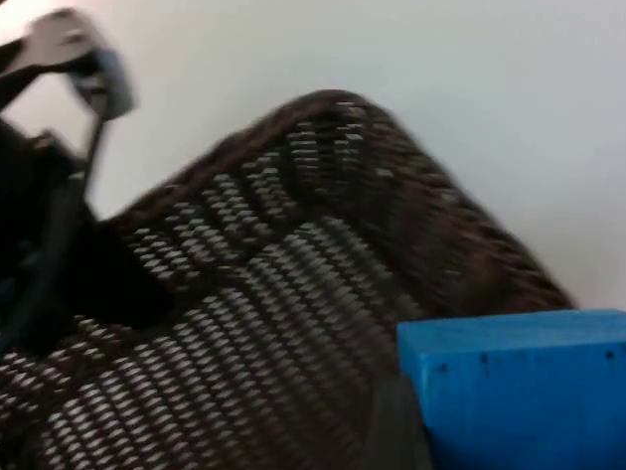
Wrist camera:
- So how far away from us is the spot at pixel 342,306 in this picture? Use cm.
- Approximately 39.0cm.
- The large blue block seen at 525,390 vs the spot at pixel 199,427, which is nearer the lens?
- The large blue block seen at 525,390.
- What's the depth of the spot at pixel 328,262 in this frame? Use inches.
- Approximately 15.8in.
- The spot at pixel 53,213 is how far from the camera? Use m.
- Approximately 0.261m.
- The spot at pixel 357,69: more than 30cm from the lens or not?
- Yes.
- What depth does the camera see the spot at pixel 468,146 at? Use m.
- Approximately 0.469m.
